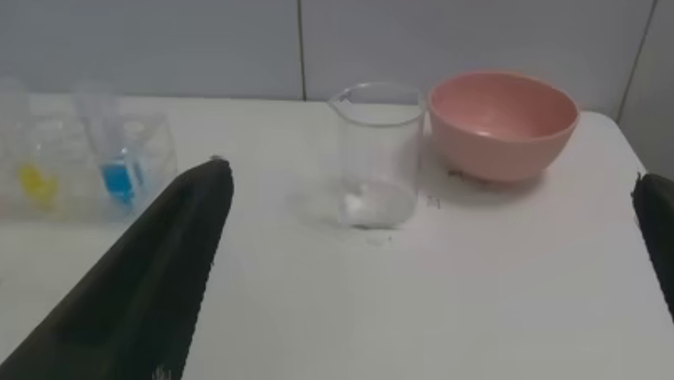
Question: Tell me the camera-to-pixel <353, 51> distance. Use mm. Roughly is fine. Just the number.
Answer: 656

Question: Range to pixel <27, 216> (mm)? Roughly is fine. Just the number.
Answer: 516

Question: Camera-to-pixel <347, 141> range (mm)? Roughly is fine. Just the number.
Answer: 456

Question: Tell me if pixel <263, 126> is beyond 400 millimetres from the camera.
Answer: Yes

